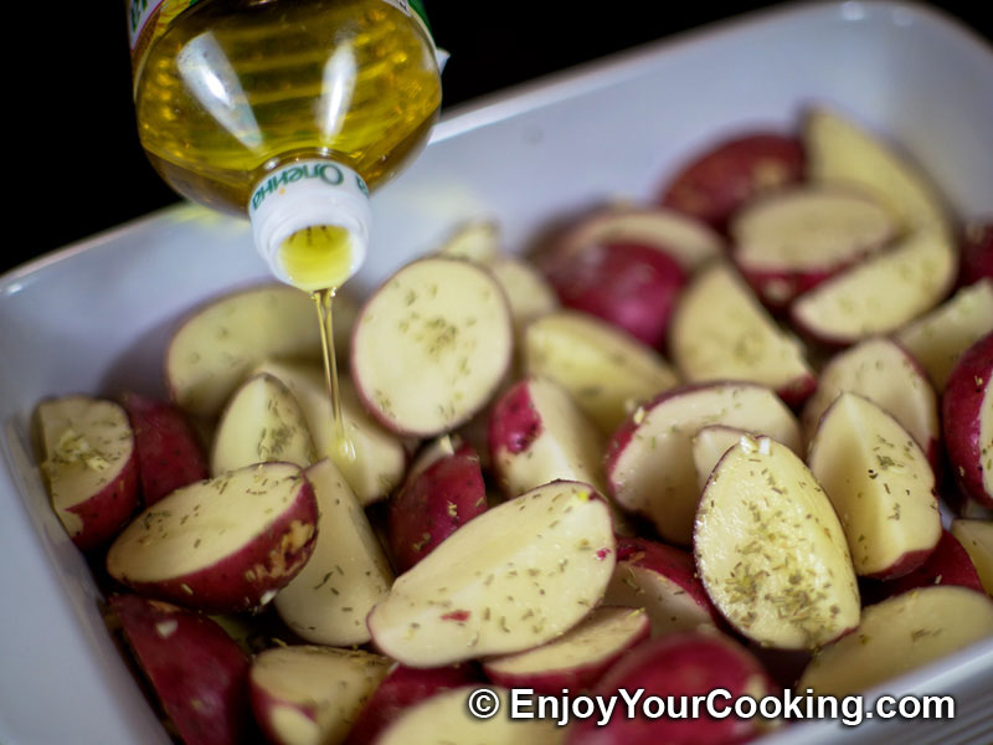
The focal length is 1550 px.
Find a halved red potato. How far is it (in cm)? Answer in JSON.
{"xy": [500, 581], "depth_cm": 37.0}
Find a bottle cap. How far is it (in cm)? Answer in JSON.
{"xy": [309, 209], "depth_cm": 36.7}
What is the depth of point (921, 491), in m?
0.40
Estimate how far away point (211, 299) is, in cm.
47.0
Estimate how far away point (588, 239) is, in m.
0.52
